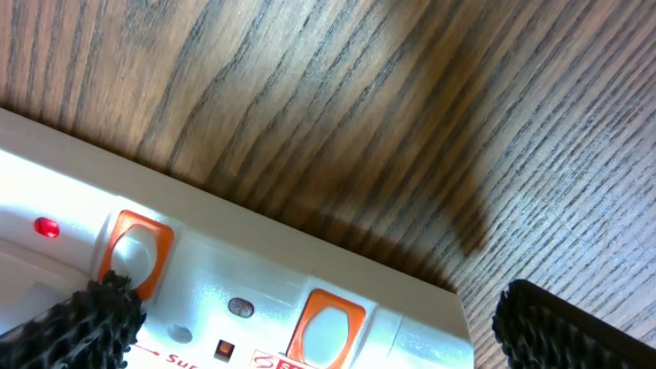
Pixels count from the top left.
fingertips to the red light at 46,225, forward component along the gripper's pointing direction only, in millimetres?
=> around 6 mm
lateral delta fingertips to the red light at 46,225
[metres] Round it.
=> 0.07 m to the left
